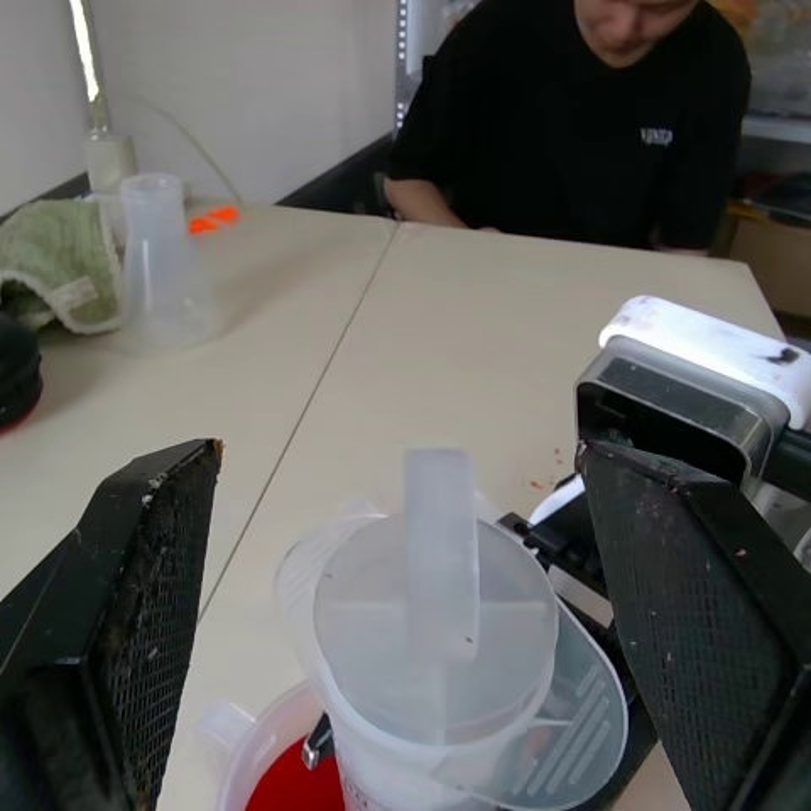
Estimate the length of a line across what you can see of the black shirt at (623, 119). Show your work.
True size ≈ 47.5 cm
Opposite edges: (414, 94), (740, 133)
Size in pixels = √((740 - 414)² + (133 - 94)²) = 328 px
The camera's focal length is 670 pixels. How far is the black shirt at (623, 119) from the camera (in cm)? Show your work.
Distance from the camera = focal length × true size / size in pixels = 670 × 47.5 / 328 = 97.0 cm
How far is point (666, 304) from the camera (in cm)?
14.8
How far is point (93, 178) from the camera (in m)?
0.764
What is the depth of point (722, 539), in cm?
6.9
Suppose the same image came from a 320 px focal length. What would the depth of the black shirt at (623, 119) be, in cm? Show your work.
Distance from the camera = focal length × true size / size in pixels = 320 × 47.5 / 328 = 46.3 cm
